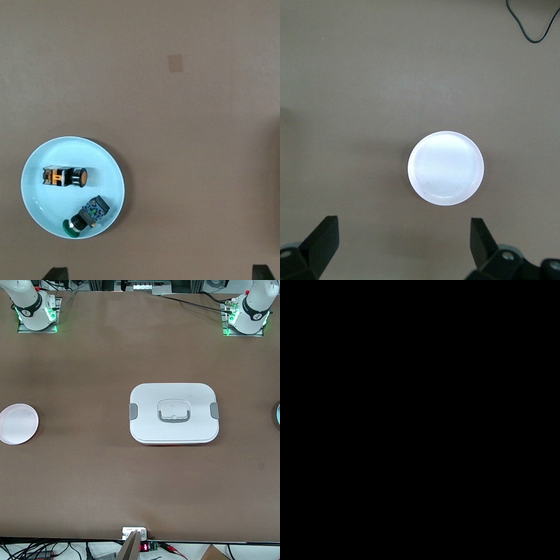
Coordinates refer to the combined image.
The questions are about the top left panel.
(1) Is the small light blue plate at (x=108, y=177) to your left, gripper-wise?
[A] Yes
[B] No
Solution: [A] Yes
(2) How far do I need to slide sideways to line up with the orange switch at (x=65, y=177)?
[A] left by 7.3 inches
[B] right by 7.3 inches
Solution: [A] left by 7.3 inches
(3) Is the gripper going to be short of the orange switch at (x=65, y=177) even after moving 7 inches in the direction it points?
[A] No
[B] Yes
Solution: [B] Yes
